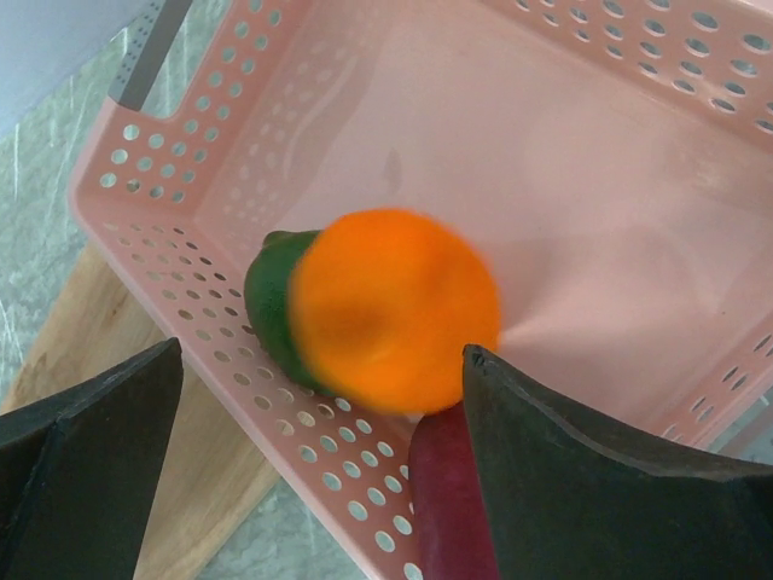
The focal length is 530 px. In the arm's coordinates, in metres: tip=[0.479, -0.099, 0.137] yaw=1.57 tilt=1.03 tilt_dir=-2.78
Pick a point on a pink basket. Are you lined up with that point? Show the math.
Pink basket: pixel (181, 231)
Going straight down, the gripper lands at: (389, 346)
Gap right in the image ≈ -0.165 m
Gap up in the image ≈ 0.063 m
Image right, in the arm's axes = (cos(yaw), sin(yaw)) = (cos(1.57), sin(1.57)) = (0.001, 1.000)
Image up, in the arm's axes = (-sin(yaw), cos(yaw)) = (-1.000, 0.001)
Move = gap right × image right + gap up × image up = -0.165 × (0.001, 1.000) + 0.063 × (-1.000, 0.001) = (-0.063, -0.165) m
Goal = tip + move = (0.479, -0.099) + (-0.063, -0.165) = (0.416, -0.264) m
Length of the move = √((-0.063)² + (-0.165)²) = 0.177 m
Lined up (within 0.02 m)? 0.177 ≥ 0.02, so no
